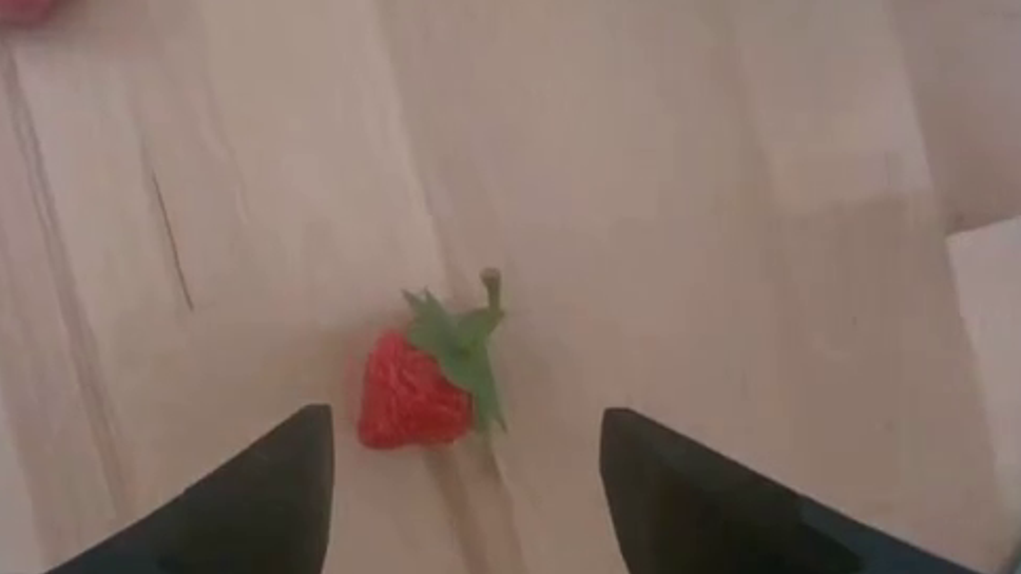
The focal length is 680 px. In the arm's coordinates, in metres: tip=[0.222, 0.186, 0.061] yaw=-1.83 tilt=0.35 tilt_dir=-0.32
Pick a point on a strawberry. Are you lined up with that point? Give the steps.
Strawberry: at (425, 385)
Spot straight below the gripper: (458, 398)
Offset right in the image ≈ -0.007 m
Offset up in the image ≈ 0.003 m
Image right, in the arm's axes = (cos(yaw), sin(yaw)) = (cos(-1.83), sin(-1.83)) = (-0.256, -0.967)
Image up, in the arm's axes = (-sin(yaw), cos(yaw)) = (0.967, -0.256)
Move = offset right · image right + offset up · image up = -0.007 · (-0.256, -0.967) + 0.003 · (0.967, -0.256) = (0.005, 0.006) m
Goal = tip + move = (0.222, 0.186) + (0.005, 0.006) = (0.227, 0.192) m
Length of the move = √(0.005² + 0.006²) = 0.008 m
Lined up (within 0.02 m)? 0.008 < 0.02, so yes
